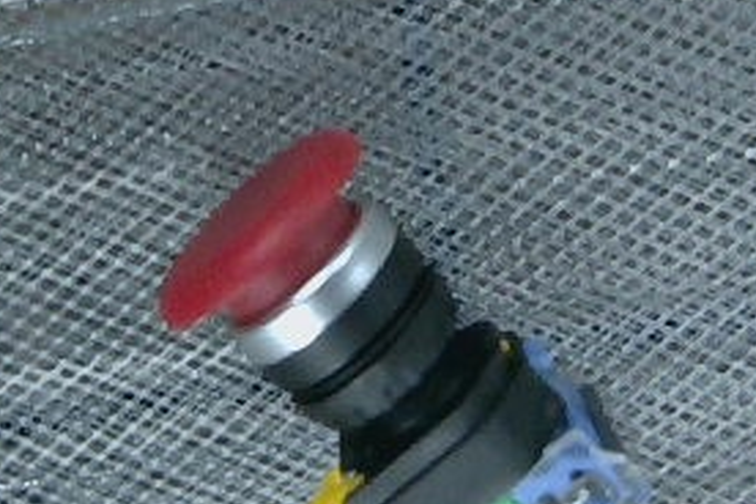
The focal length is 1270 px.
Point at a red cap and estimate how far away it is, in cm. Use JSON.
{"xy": [275, 234], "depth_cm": 22.3}
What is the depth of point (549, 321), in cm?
32.5
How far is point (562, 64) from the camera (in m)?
0.326
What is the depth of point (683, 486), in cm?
32.5
